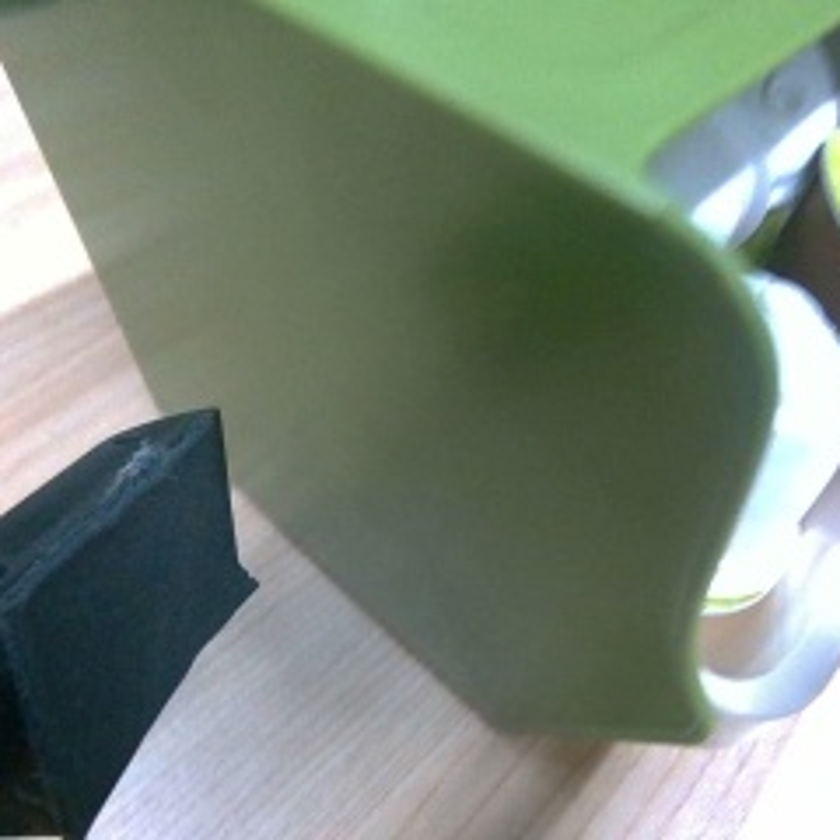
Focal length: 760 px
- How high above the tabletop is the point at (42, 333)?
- It's 0.0 centimeters up.
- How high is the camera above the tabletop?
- It's 16.1 centimeters up.
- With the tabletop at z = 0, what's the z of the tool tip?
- The drop is 6.8 centimeters.
